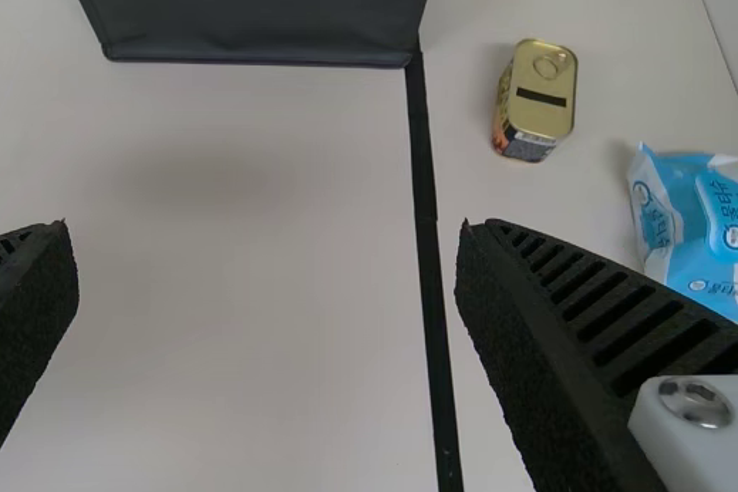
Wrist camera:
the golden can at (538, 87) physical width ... 0.061 m
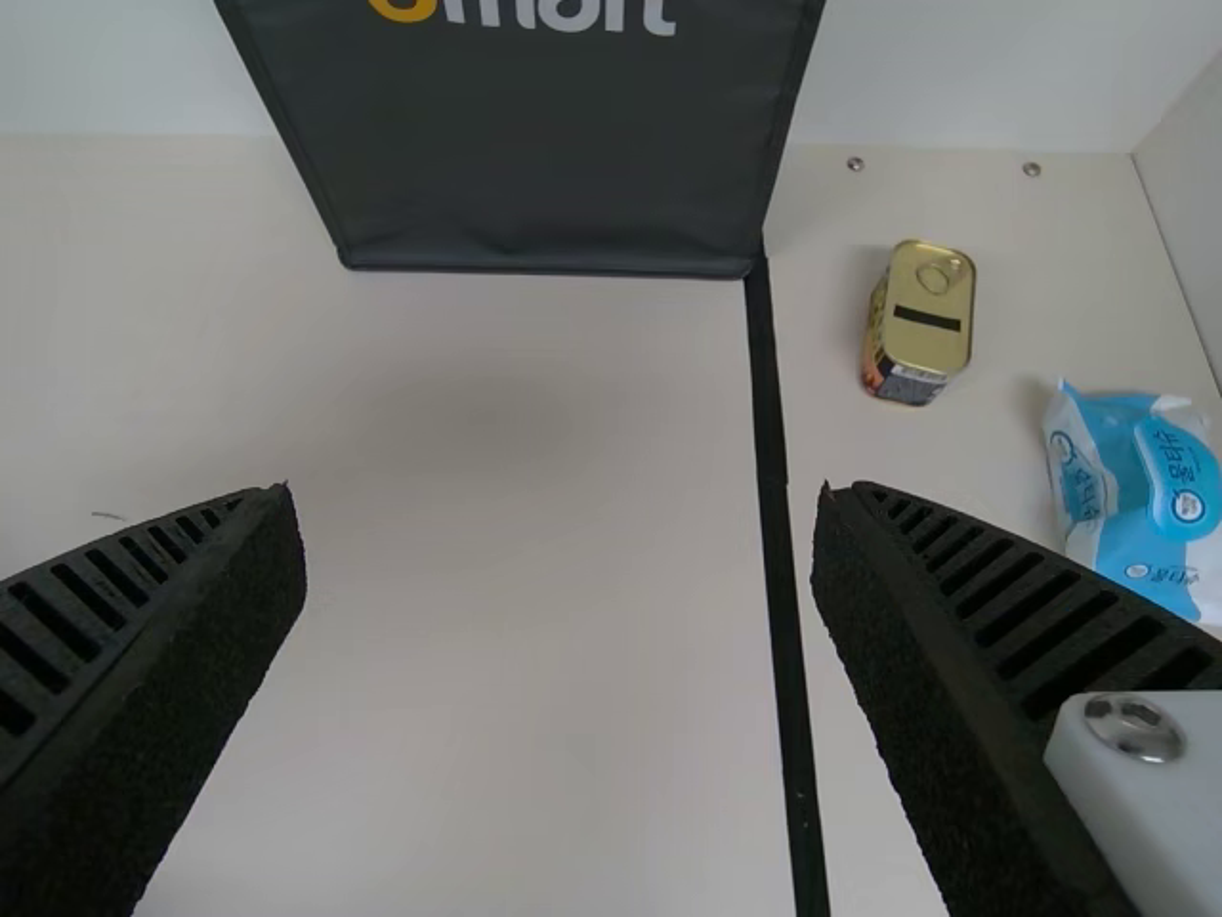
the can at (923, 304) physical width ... 0.061 m
